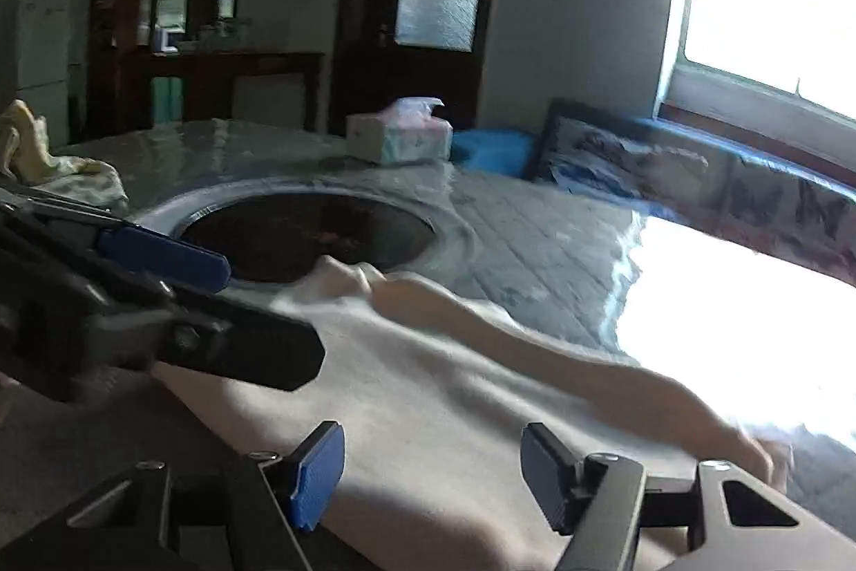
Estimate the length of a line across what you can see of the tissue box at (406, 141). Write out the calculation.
Real span ~ 14.7 cm
Opposite edges: (346, 137), (450, 144)
Span in pixels = sqrt((450 - 346)**2 + (144 - 137)**2) = 104 px
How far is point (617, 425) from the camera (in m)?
0.217
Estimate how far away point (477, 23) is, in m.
2.037
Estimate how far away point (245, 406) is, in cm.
19.1
